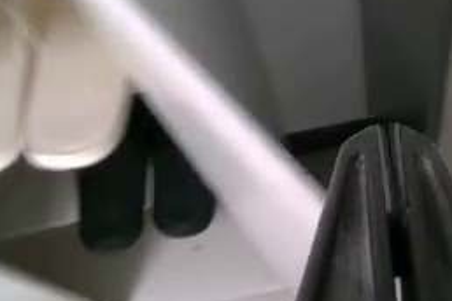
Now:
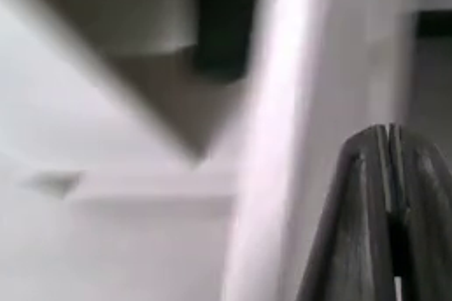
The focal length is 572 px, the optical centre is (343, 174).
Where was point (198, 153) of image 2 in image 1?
out of view
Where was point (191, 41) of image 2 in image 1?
[78, 218]
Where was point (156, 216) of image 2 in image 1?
out of view
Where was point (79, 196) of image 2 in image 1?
out of view
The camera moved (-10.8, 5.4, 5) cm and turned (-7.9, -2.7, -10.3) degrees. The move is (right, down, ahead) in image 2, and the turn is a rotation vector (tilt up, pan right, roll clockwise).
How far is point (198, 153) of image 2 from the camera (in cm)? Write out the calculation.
Same point in image 1: out of view, so can't triangulate
Depth by eye ≈ 83.6 cm
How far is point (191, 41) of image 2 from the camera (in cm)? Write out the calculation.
Same point in image 1: (78, 218)
Lens distortion: small
With the camera's turn undone = (78, 218) rotated by (7.9, 2.7, 10.3) degrees = (112, 94)
Parallax in x = 112 - 191 = -79 px
Pixels from centre = 112 - 343 = -231 px
Depth = (focal length · move right - pixels from centre · move ahead) / parallax = (572 · (-10.8) - (-231) · 5) / (-79) = (-6177.6 - (-1155)) / (-79) = -5022.6 / (-79) = 63.6 cm
